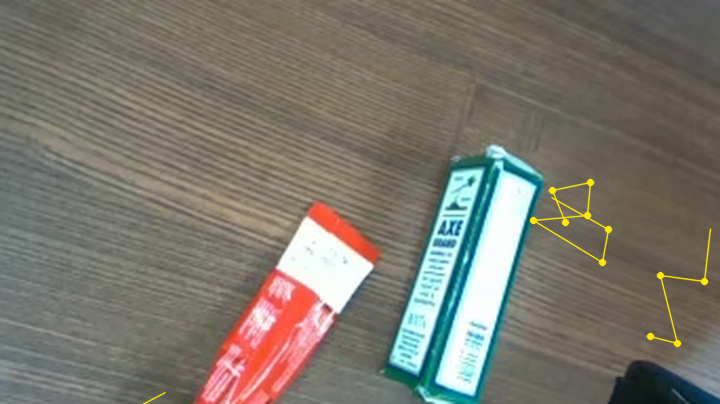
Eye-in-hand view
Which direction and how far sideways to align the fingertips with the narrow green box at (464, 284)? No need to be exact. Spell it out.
Right three inches.
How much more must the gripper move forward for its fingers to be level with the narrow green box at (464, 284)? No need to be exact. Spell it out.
Five inches.
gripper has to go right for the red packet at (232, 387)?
No.
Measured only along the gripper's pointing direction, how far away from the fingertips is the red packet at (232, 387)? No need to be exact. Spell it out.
Five inches.
